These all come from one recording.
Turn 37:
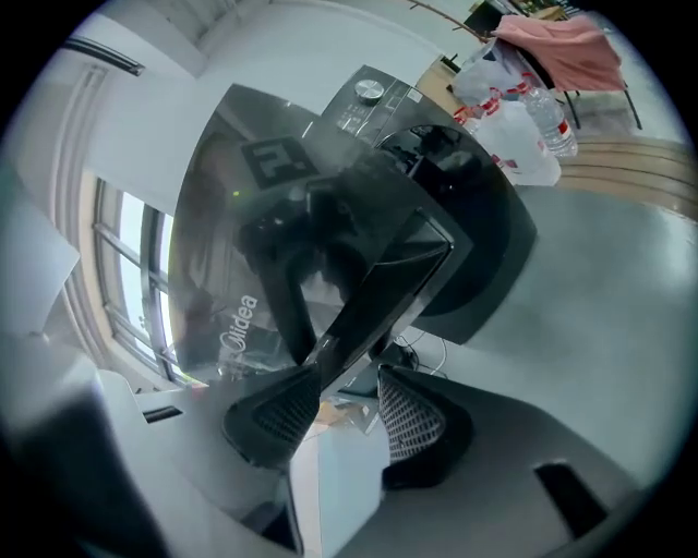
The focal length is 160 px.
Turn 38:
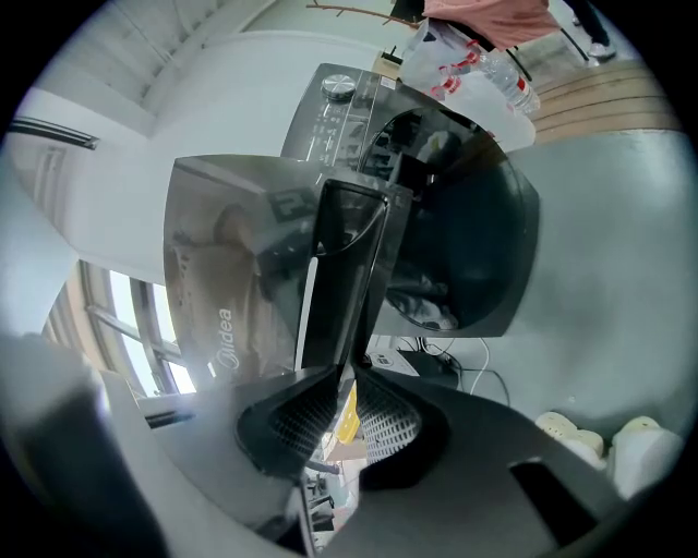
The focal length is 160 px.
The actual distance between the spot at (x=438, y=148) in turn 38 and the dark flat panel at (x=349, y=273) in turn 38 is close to 30.0 in.
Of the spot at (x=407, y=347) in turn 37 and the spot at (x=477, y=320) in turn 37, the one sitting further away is the spot at (x=407, y=347) in turn 37.
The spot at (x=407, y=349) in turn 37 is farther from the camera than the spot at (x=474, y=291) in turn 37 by 17.6 in.
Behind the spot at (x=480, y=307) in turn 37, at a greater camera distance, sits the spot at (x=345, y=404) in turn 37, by 17.8 in.
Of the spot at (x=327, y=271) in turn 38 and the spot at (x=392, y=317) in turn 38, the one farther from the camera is the spot at (x=392, y=317) in turn 38.
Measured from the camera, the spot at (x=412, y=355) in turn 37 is 32.4 in away.
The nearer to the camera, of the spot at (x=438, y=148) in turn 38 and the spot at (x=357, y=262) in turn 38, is the spot at (x=357, y=262) in turn 38.
